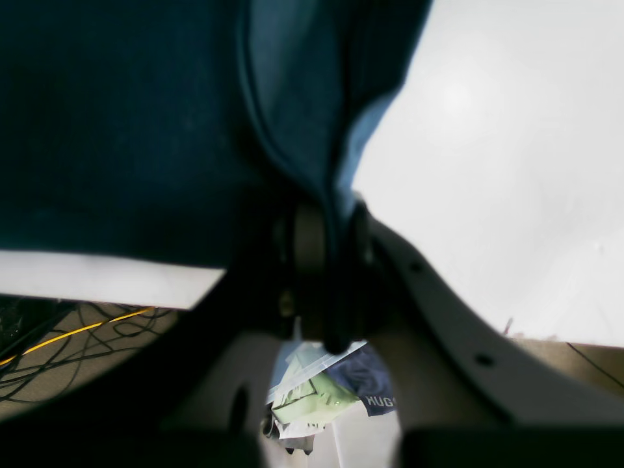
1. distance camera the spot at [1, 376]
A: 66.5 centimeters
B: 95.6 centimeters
A
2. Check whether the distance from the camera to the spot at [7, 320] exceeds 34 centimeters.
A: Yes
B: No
A
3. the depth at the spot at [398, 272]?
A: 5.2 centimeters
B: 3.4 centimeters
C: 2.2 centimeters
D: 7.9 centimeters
D
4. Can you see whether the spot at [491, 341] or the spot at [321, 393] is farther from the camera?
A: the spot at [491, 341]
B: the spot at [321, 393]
B
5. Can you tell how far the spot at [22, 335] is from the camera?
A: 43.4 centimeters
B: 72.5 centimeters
B
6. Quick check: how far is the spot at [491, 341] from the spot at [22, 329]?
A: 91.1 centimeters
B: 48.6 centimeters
A
